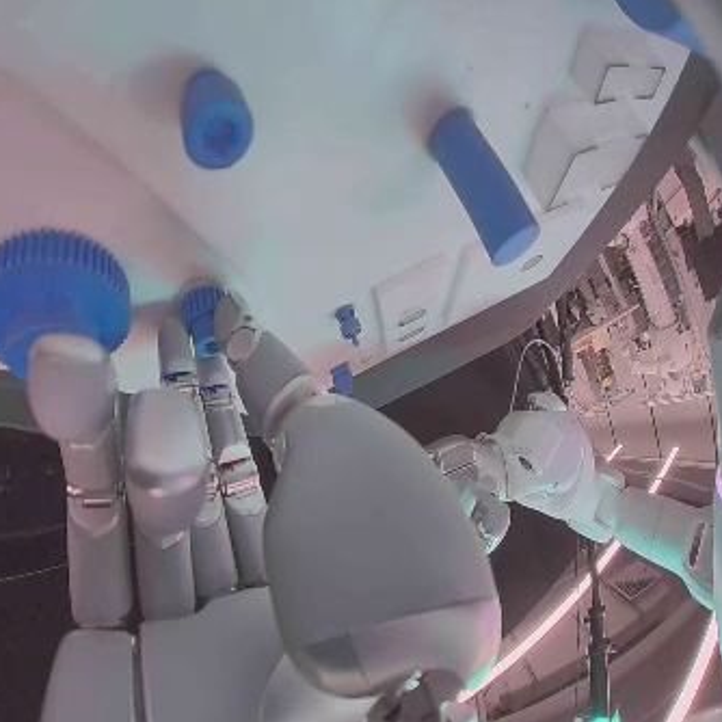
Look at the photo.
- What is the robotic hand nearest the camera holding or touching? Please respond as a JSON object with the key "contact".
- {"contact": "small blue ridged knob"}
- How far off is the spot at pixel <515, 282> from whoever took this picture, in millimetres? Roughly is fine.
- I'd say 279 mm.
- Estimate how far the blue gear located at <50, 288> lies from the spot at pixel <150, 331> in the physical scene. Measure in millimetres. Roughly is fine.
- Best guess: 62 mm.
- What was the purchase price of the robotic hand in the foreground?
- The photo cannot show this.
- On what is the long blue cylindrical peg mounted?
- On the white board.
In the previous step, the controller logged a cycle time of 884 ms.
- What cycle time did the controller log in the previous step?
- 884 ms.
